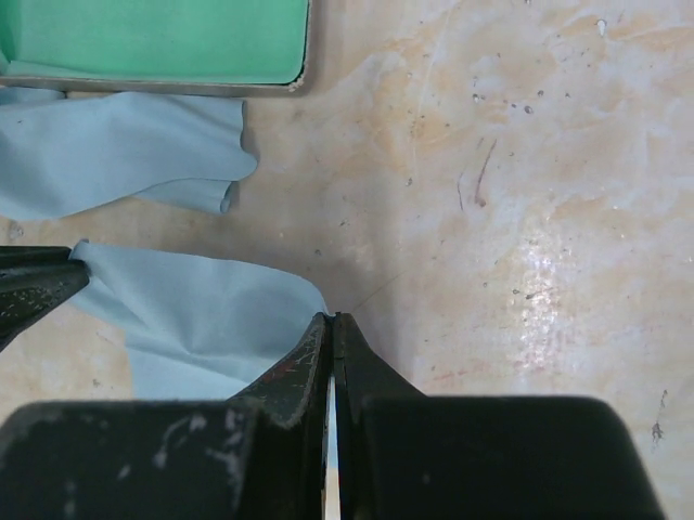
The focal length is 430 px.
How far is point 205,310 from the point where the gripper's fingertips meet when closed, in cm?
5.0

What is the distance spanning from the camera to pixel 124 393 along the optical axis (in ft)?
0.71

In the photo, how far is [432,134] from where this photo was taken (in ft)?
0.58

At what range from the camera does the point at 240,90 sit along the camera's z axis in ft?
0.60

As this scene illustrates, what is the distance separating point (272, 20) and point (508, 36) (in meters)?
0.10

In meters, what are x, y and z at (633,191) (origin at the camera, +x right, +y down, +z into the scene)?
(0.113, -0.028, 0.165)

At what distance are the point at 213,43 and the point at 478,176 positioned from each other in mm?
131

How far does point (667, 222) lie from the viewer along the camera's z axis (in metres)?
0.16

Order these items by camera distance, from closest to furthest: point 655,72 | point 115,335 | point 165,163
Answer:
point 655,72 < point 165,163 < point 115,335

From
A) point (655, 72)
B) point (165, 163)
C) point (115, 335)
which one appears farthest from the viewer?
point (115, 335)

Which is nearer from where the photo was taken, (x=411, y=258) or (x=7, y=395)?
(x=411, y=258)

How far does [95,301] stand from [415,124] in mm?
147

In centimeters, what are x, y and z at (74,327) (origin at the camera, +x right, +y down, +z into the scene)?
(-14.2, 3.3, 21.9)

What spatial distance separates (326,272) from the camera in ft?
0.63

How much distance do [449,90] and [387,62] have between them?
29mm

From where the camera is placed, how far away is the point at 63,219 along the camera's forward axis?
214 millimetres

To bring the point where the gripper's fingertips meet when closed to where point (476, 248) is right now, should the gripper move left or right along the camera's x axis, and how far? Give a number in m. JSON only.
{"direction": "right", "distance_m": 0.058}

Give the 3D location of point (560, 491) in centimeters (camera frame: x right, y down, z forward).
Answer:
(1.5, 1.6, 3.0)

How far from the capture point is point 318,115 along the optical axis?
18.5 centimetres

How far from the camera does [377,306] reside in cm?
18.8

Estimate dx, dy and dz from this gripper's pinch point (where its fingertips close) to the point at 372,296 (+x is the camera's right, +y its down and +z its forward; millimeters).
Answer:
(15, -6, 39)

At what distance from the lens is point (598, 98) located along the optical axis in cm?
16.4

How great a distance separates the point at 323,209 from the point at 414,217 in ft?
0.13

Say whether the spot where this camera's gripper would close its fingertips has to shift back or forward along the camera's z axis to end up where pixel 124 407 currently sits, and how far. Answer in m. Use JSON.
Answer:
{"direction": "back", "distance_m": 0.116}

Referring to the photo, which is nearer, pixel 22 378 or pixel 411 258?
pixel 411 258

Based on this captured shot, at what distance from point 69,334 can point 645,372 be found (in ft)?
0.89
